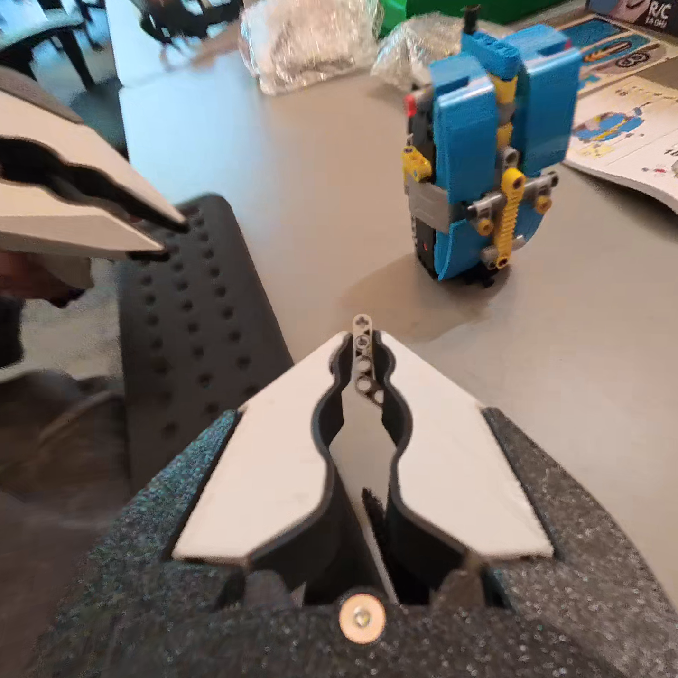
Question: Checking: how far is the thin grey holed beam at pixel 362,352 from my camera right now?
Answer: about 14.0 cm

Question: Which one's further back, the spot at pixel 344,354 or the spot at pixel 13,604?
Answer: the spot at pixel 13,604

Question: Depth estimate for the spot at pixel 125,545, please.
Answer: about 6.4 cm

